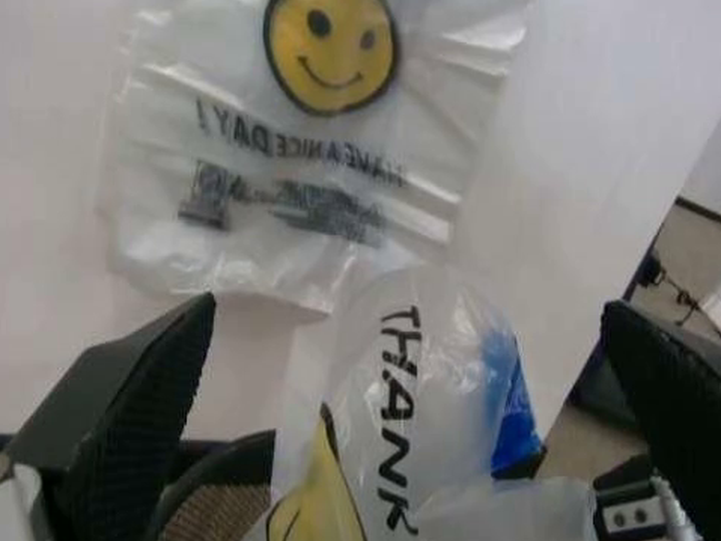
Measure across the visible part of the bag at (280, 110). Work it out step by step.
Actual span ≈ 31.2 cm
Opposite edges: (116, 91), (484, 134)
Apparent span = √((484 − 116)² + (134 − 91)²) = 371 px
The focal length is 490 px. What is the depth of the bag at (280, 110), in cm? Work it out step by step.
Depth = focal length × actual span ÷ apparent span = 490 × 31.2 ÷ 371 = 41.2 cm
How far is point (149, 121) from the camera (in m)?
0.37
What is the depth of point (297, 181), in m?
0.45
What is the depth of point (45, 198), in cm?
39.9
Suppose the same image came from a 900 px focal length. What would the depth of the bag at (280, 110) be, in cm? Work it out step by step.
Depth = focal length × actual span ÷ apparent span = 900 × 31.2 ÷ 371 = 75.7 cm
